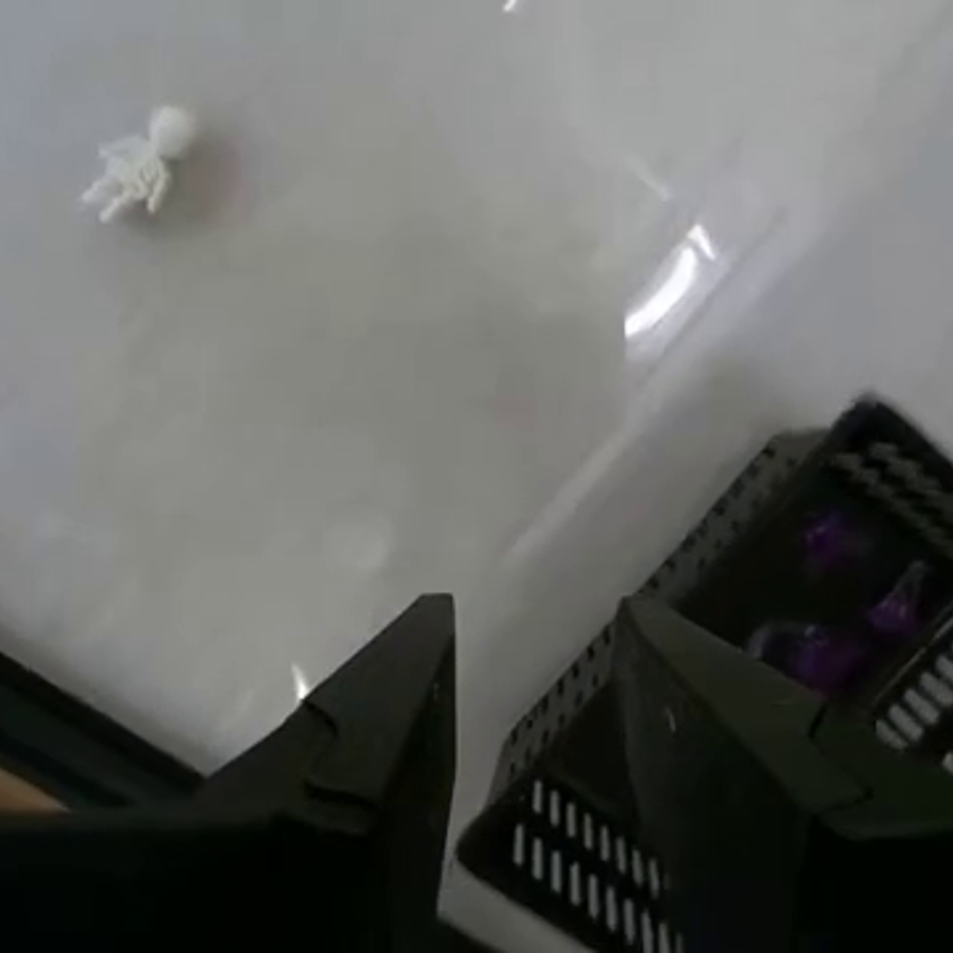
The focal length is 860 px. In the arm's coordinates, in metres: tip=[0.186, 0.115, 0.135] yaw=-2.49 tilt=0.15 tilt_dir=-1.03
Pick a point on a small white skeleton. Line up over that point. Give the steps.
Small white skeleton: at (138, 157)
Spot straight below the gripper: (489, 451)
Offset right in the picture ≈ -0.092 m
Offset up in the picture ≈ 0.079 m
Picture right, in the arm's axes = (cos(yaw), sin(yaw)) = (cos(-2.49), sin(-2.49)) = (-0.795, -0.606)
Picture up, in the arm's axes = (-sin(yaw), cos(yaw)) = (0.606, -0.795)
Move = offset right · picture right + offset up · picture up = -0.092 · (-0.795, -0.606) + 0.079 · (0.606, -0.795) = (0.121, -0.007) m
Goal = tip + move = (0.186, 0.115) + (0.121, -0.007) = (0.307, 0.108) m
Distance to move = √(0.121² + (-0.007)²) = 0.121 m
Lined up before moving (within 0.02 m)? 0.121 ≥ 0.02, so no
